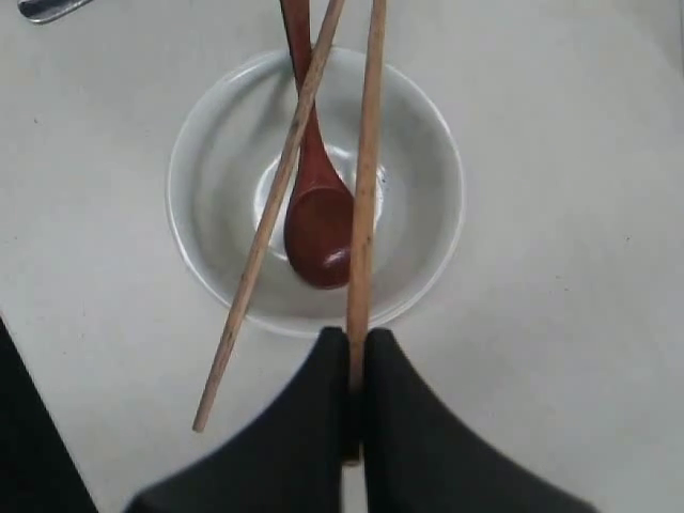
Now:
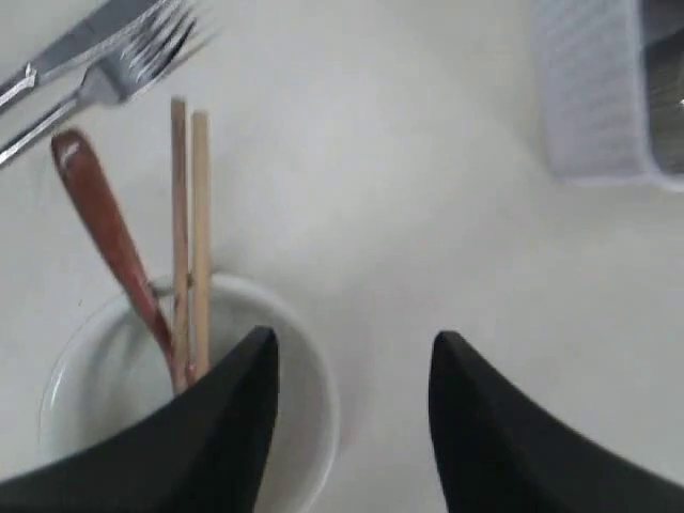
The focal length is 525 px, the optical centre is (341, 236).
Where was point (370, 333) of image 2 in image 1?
[478, 199]
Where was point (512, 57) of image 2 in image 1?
out of view
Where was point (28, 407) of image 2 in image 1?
[137, 190]
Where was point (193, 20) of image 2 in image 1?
out of view
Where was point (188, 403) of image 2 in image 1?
on the gripper
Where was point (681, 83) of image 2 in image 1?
out of view
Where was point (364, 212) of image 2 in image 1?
[496, 79]
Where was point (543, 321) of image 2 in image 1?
[658, 227]
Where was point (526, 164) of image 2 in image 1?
[664, 68]
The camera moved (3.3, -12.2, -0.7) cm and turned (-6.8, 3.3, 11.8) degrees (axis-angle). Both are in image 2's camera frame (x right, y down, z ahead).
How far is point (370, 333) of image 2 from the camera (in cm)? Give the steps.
Same point in image 1: (478, 199)
Lens distortion: small
Corrected for the turn = (478, 199) rotated by (6.8, -3.3, -11.8) degrees = (432, 112)
Disparity in y = 112 - 333 = -221 px
Pixels from centre = 112 - 236 = -124 px
Depth = (focal length × move down - pixels from centre × move ahead) / disparity = (525 × (-12.2) - (-124) × (-0.7)) / (-221) = (-6405 - 86.8) / (-221) = -6491.8 / (-221) = 29.4 cm
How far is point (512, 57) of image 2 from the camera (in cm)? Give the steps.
Same point in image 1: out of view, so can't triangulate
Estimated depth ≈ 29.7 cm
